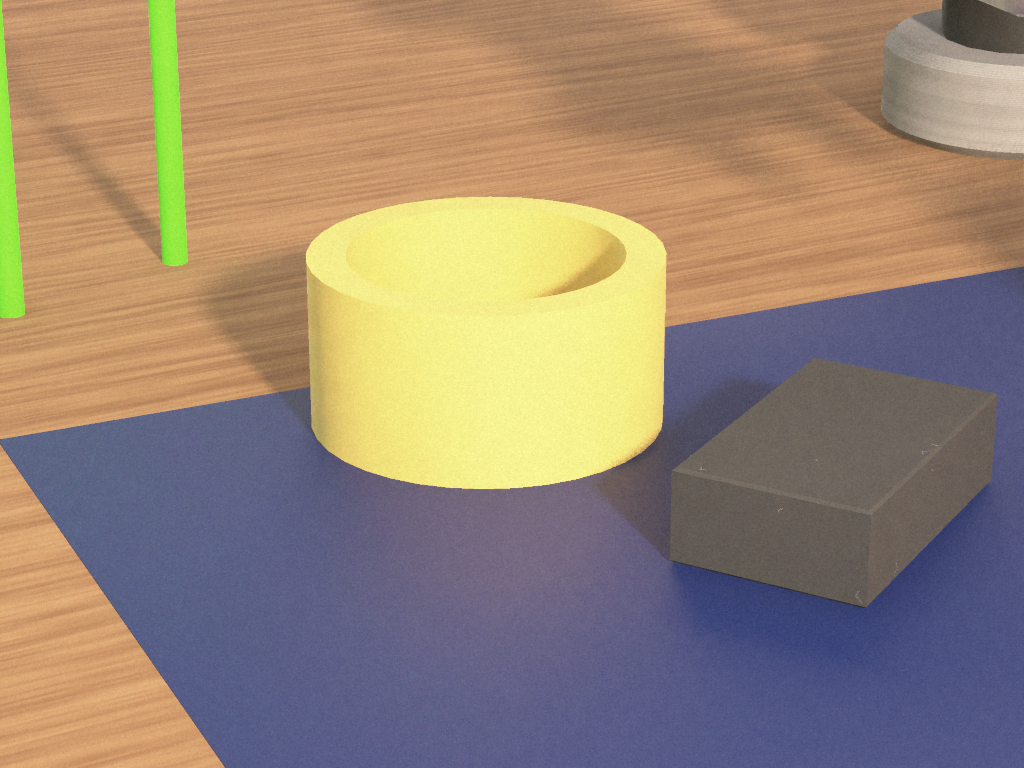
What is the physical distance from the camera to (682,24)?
1130mm

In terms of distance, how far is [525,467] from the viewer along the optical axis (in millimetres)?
681

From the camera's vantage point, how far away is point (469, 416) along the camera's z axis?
674mm

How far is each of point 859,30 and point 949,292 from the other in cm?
32.6

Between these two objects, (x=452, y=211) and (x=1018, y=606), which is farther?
(x=452, y=211)

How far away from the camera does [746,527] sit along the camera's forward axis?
626mm

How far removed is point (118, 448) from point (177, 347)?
0.249ft

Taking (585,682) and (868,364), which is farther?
(868,364)

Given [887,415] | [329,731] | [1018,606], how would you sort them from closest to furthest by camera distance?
[329,731] < [1018,606] < [887,415]

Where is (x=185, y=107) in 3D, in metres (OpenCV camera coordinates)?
(-0.126, -0.107, 1.013)

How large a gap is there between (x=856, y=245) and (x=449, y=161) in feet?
0.540

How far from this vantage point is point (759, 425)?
655mm

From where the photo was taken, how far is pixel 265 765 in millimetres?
552

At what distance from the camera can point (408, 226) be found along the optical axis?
73.8 cm

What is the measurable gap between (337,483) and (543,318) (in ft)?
0.233

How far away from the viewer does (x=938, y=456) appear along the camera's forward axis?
0.643m

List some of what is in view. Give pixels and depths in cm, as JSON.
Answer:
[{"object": "box", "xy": [833, 480], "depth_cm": 62.4}]

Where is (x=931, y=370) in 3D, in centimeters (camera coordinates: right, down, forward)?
(12.1, -0.4, 75.8)
